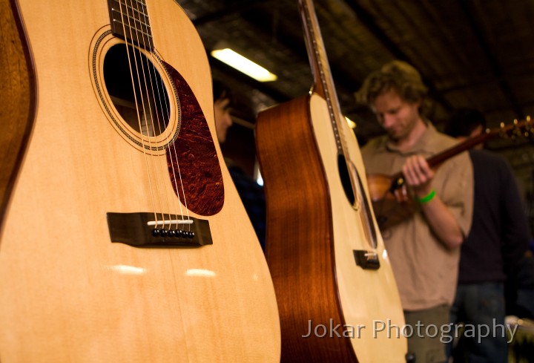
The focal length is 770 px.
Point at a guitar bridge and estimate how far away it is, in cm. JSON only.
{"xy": [158, 231], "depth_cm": 102.8}
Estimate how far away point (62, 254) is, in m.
0.953
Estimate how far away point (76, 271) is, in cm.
95.7
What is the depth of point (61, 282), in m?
0.946
